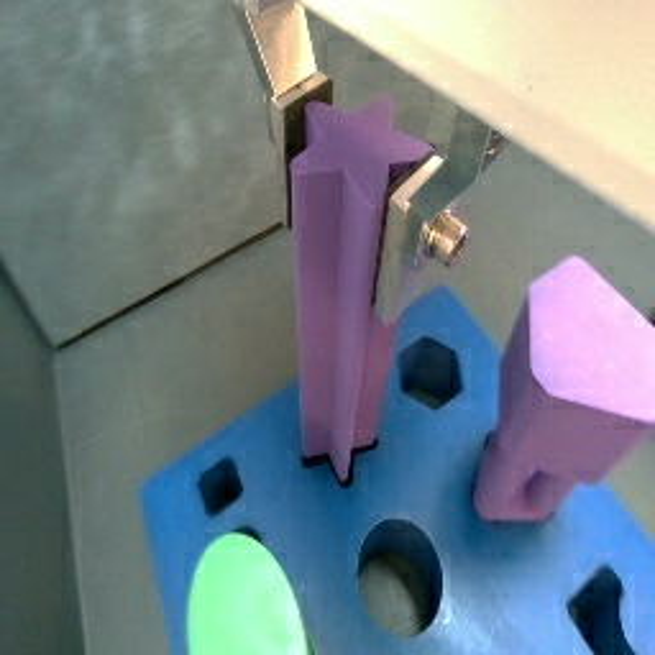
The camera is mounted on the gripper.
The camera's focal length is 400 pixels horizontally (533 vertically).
**distance camera pixel <303, 331>
Measure in cm. Leave out the unit.**
16.7

**For pixel <607, 228> and pixel <282, 515>, which is farther from the camera?**
pixel <607, 228>

**The board at <180, 507> — depth? Measure in cm. Leave out the unit.**
22.6

**What's the distance to pixel <272, 228> from the camera position? Measure in cm. Leave out the unit.**
40.4

